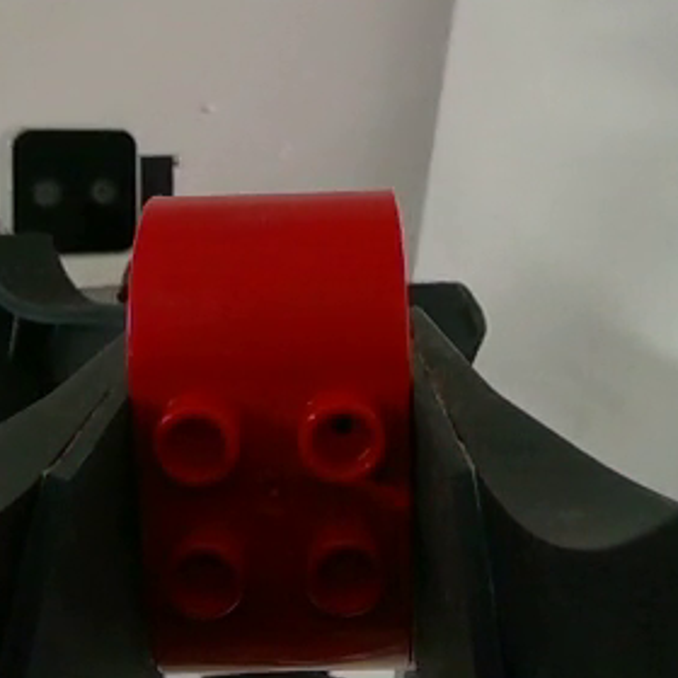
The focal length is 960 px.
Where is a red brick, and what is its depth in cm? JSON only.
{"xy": [269, 439], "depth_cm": 10.7}
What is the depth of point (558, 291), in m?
0.480
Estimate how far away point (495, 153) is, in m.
0.589
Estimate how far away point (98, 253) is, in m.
0.316
